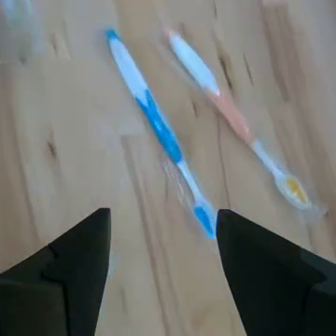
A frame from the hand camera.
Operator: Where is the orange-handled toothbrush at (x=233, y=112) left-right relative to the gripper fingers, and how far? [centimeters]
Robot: Right: 7.1 cm
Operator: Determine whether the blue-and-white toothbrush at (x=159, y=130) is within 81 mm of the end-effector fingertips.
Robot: Nope
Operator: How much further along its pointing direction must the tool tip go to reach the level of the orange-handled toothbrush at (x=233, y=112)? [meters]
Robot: 0.156 m
